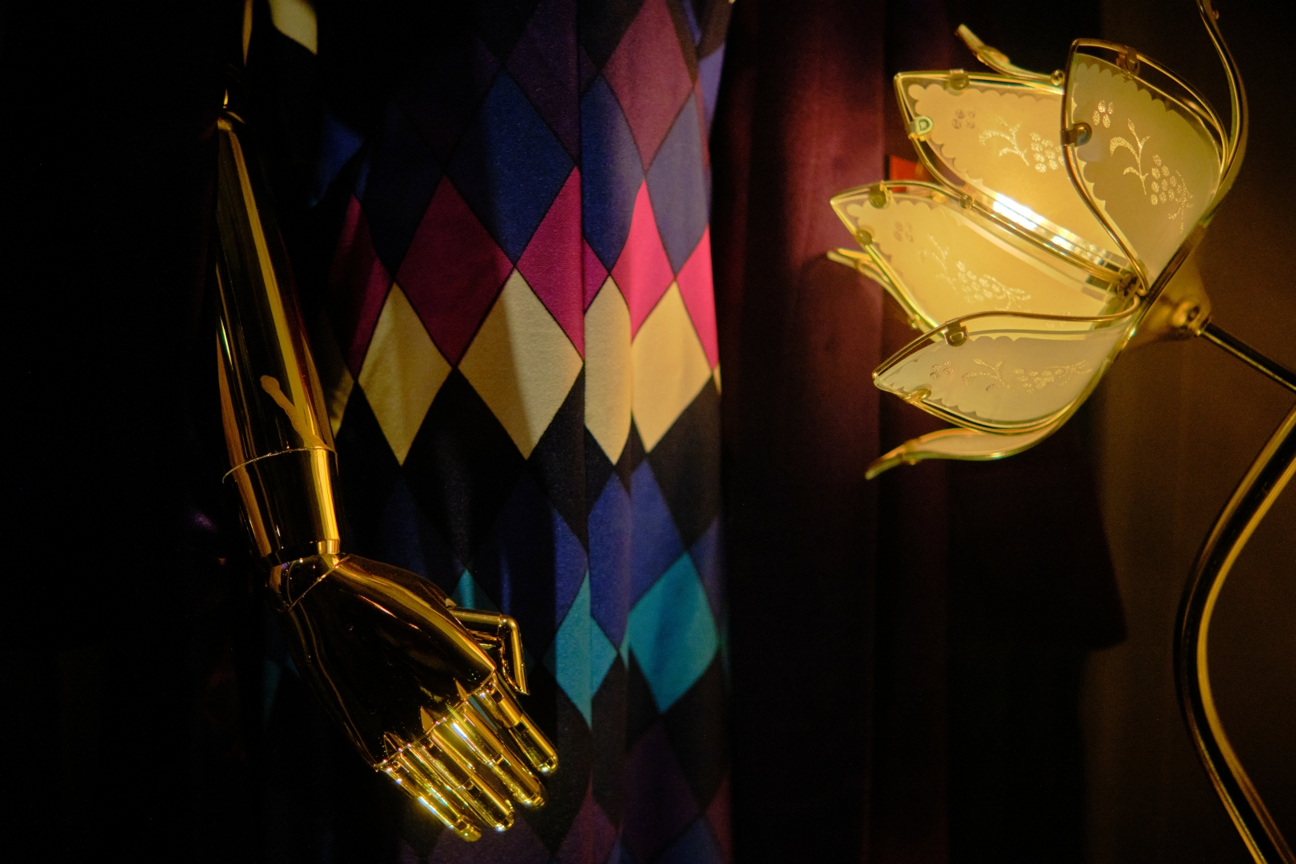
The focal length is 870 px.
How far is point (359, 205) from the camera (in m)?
0.588
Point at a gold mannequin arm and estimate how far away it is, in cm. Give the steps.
Position in the image: (334, 596)
Edge pixels: (221, 119), (480, 834)
Span in pixels = sqrt((480 - 221)^2 + (834 - 119)^2) = 760 px
True span ≈ 43.0 cm
Depth = focal length * true span / span in pixels = 870 * 43.0 / 760 = 49.2 cm
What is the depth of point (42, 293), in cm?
49.7
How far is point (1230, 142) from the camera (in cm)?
50.1
